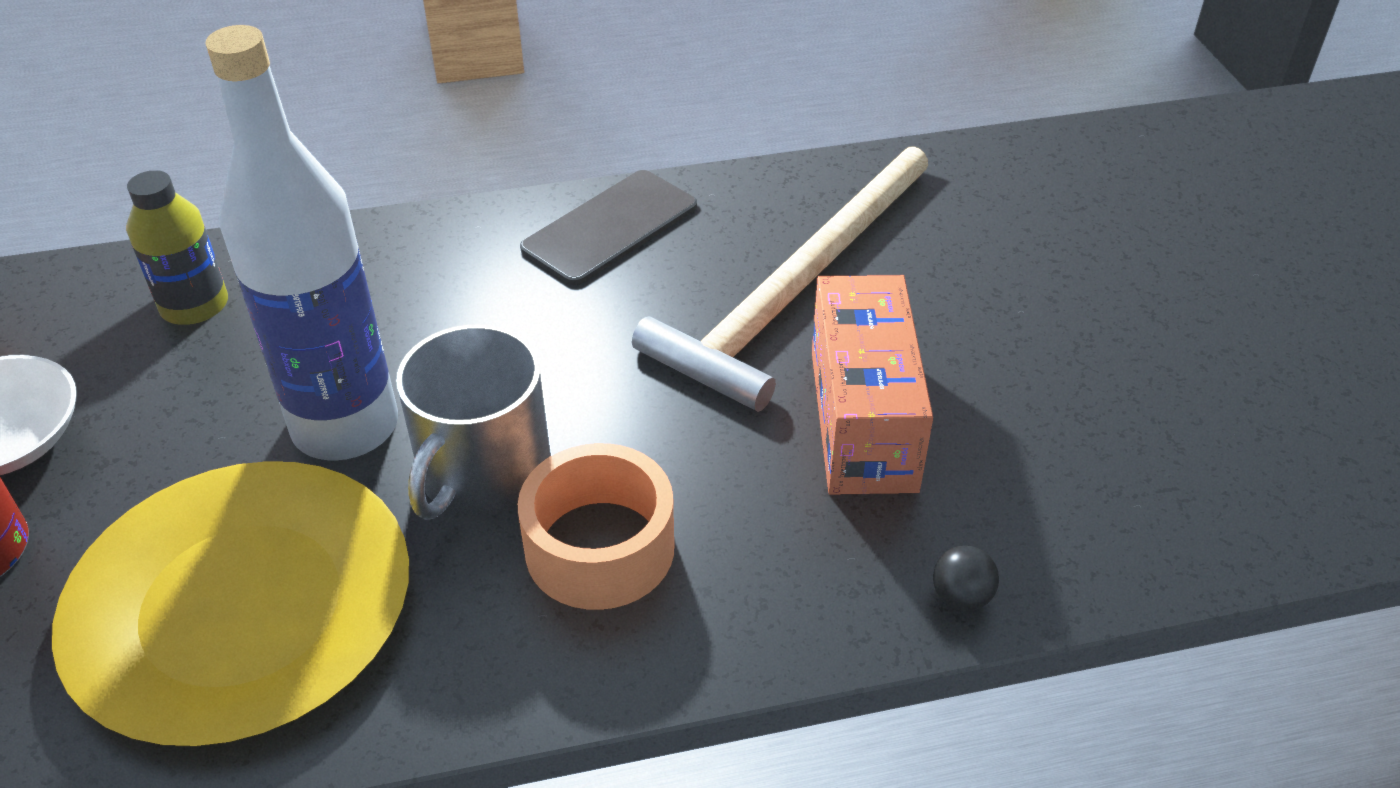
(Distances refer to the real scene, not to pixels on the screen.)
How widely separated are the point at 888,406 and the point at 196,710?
451 mm

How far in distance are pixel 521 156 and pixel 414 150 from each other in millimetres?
219

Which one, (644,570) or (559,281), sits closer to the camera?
(644,570)

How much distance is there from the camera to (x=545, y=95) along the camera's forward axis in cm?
274.2

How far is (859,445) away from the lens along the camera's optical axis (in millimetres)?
830

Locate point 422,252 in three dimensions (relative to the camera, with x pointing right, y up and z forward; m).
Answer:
(-0.225, 0.115, 1.047)

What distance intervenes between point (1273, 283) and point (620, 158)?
1.721 meters

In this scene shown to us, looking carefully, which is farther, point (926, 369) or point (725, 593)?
point (926, 369)

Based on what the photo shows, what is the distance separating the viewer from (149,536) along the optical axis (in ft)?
2.713

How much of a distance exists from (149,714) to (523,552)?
236mm

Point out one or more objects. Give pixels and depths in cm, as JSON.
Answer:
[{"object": "mug", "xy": [475, 448], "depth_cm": 80.7}]

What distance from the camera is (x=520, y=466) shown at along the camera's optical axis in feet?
2.746

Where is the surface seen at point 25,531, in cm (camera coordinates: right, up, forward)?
(-43.5, -8.9, 83.2)

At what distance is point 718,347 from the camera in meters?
0.932

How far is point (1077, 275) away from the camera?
3.361 ft

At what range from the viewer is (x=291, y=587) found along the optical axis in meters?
0.808

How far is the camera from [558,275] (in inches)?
40.15

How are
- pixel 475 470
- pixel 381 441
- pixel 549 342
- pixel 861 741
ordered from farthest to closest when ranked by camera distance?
pixel 861 741 → pixel 549 342 → pixel 381 441 → pixel 475 470
